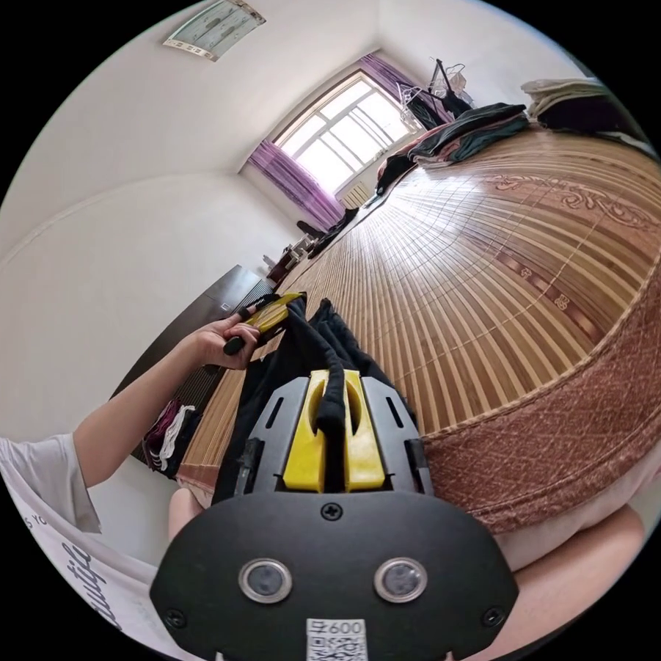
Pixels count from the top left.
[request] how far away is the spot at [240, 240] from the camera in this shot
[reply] 311.4cm
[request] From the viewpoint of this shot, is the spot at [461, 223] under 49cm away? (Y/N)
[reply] Y
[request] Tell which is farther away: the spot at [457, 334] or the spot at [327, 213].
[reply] The spot at [327, 213]
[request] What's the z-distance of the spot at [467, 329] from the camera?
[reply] 17.2cm
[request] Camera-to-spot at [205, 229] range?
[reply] 264.7cm
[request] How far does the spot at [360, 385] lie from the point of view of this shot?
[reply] 9.7cm
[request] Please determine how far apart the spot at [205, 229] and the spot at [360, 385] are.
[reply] 357.5cm
